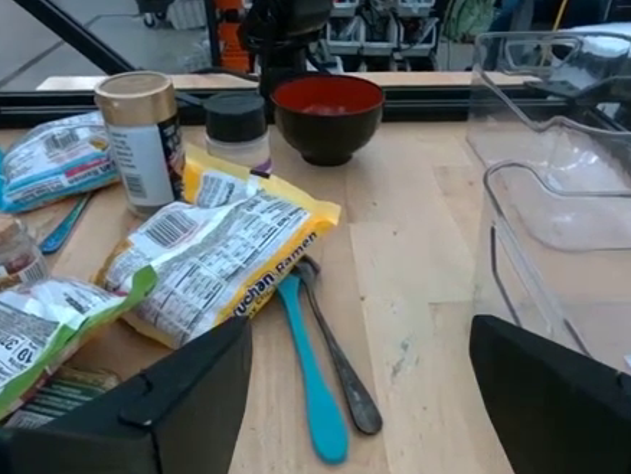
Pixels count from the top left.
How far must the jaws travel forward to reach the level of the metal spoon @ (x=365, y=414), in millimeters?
Around 114 mm forward.

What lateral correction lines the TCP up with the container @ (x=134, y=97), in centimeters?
Just about 14.5 cm to the left.

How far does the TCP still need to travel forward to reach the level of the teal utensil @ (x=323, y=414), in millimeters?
112 mm in the pointing direction.

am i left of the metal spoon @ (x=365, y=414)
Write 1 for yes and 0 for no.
1

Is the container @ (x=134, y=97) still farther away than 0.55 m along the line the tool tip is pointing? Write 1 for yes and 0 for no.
0

